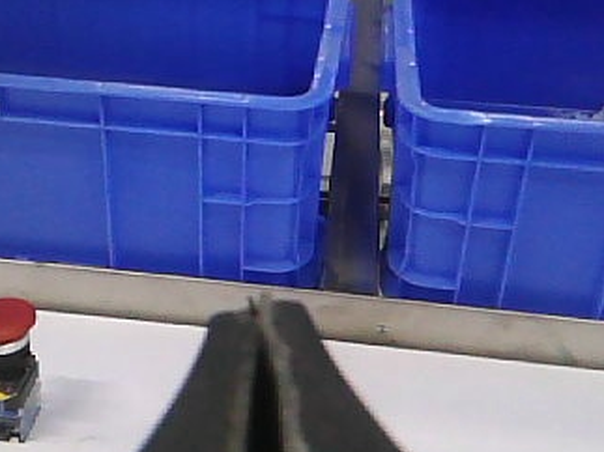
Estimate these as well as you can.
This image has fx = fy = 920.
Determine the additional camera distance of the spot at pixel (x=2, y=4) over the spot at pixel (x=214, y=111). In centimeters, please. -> Roughly 29.2 centimeters farther from the camera.
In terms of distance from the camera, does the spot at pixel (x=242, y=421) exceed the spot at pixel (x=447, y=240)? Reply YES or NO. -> NO
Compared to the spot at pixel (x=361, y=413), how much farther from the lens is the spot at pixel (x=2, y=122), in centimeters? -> My estimate is 49.3 centimeters.
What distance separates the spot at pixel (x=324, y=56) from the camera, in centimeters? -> Its depth is about 60.4 centimeters.
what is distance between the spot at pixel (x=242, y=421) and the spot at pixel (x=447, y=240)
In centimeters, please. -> Somewhere around 53.1 centimeters.
